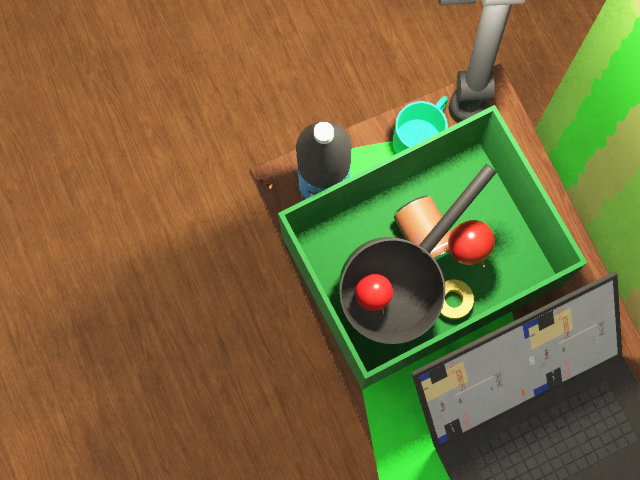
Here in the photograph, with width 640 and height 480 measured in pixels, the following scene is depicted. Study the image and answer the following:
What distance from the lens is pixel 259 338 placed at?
8.547 ft

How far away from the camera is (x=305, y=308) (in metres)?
2.621

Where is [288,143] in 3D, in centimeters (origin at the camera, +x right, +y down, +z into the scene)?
(-7.7, -23.7, 271.6)

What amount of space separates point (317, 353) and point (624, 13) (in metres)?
1.085

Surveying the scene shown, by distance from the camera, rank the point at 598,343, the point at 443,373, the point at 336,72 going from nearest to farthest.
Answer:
the point at 443,373 < the point at 598,343 < the point at 336,72

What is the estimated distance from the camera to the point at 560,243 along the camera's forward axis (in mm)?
1815

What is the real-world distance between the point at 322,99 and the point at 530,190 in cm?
100.9

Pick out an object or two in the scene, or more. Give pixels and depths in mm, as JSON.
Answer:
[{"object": "mug", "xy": [418, 123], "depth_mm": 1987}, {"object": "laptop", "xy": [539, 396], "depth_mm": 1864}]

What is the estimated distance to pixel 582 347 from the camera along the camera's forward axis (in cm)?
181.7

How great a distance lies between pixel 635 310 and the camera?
249.7 cm

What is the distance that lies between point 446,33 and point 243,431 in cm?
110.6

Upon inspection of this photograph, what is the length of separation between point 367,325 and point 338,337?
2.58 inches

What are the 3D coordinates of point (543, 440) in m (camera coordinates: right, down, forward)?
(0.374, 0.335, 1.847)

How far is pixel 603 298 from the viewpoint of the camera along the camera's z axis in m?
1.749

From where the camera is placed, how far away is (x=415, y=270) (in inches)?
73.26

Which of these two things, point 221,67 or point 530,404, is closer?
point 530,404

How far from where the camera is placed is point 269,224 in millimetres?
2669

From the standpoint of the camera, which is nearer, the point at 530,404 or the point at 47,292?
the point at 530,404
